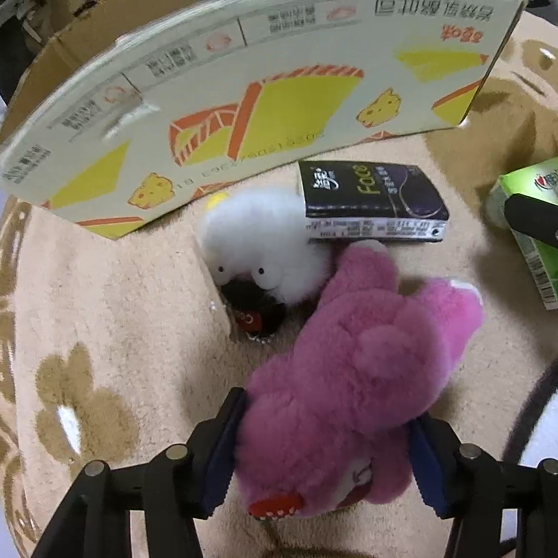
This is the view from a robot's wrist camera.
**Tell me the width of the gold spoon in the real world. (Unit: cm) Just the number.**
No gold spoon in view

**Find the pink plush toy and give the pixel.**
[356, 383]

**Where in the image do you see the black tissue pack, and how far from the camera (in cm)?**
[370, 201], 11.5 centimeters

